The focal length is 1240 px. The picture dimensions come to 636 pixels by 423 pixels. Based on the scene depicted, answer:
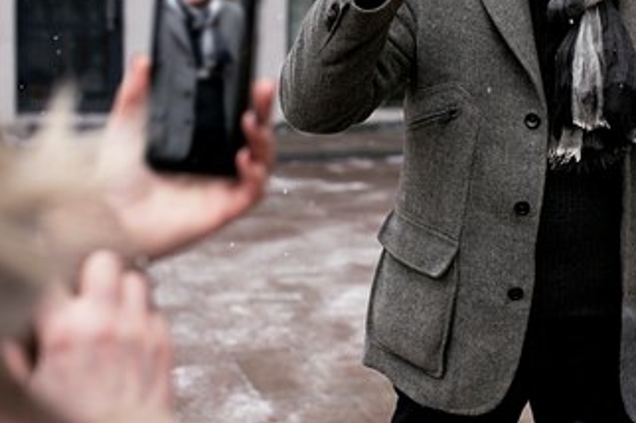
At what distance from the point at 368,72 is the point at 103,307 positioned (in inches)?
51.1

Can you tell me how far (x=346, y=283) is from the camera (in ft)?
24.3

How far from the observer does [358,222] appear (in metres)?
9.46

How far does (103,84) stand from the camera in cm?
1533

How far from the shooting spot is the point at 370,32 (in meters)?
2.23

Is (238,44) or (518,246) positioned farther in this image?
(518,246)

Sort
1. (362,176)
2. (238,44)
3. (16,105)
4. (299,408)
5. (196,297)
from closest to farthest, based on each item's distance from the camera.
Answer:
(238,44), (299,408), (196,297), (362,176), (16,105)

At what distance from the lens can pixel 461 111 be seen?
97.4 inches

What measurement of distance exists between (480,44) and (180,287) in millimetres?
5060

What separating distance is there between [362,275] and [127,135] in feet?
21.1

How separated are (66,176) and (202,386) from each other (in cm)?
465

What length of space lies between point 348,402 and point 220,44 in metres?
4.14

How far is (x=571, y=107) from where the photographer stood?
240cm

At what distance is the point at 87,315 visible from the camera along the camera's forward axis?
3.55 ft

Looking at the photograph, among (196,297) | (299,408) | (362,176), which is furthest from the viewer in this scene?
(362,176)

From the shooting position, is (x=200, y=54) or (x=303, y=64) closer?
(x=200, y=54)

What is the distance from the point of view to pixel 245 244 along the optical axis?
28.3ft

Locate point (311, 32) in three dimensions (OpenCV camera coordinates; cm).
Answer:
(-1, -34, 233)

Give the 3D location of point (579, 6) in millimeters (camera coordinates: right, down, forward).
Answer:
(523, -409, 2424)

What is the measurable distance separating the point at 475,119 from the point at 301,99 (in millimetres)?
362

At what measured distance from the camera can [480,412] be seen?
2471mm

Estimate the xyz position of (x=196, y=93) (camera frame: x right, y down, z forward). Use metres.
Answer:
(-0.12, -0.12, 1.23)

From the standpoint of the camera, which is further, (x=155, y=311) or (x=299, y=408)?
(x=299, y=408)
